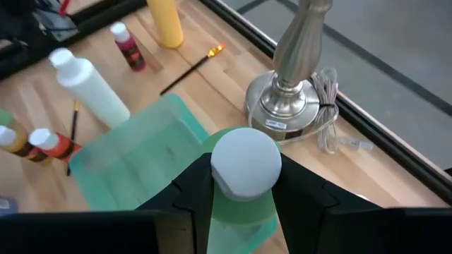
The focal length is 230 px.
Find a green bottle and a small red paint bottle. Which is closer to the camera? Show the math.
Green bottle: at (251, 212), depth ≈ 10.5 cm
Small red paint bottle: at (124, 41), depth ≈ 41.3 cm
Compare the depths: 10.5 < 41.3
Answer: green bottle
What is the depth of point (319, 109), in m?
0.386
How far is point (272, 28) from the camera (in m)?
1.737
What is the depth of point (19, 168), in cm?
39.0
